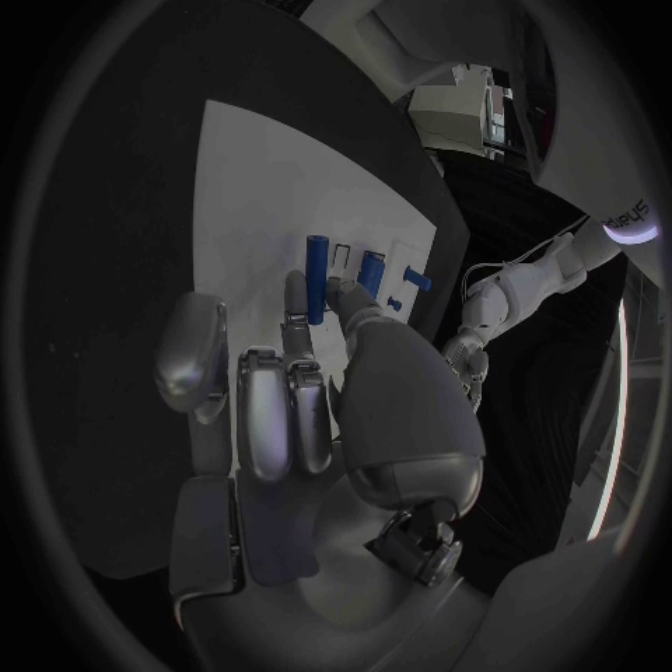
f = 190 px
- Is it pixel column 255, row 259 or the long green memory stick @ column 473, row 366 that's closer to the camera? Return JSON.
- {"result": null}
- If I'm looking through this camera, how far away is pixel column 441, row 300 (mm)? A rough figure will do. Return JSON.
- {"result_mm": 560}
